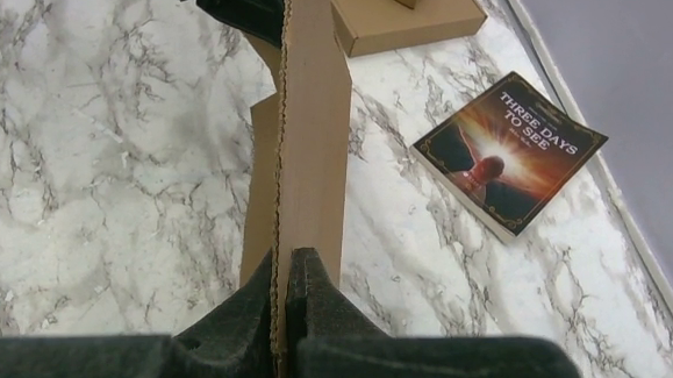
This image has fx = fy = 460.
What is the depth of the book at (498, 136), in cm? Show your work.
True size ~ 14.3 cm
Edge pixels: (464, 105), (557, 191)
Apparent size = sqrt((557 - 464)**2 + (191 - 105)**2) = 127 px
Distance = focal length * true size / apparent size = 460 * 14.3 / 127 = 51.8 cm
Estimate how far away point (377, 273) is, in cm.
43.7
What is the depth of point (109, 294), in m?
0.383
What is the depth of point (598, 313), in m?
0.463
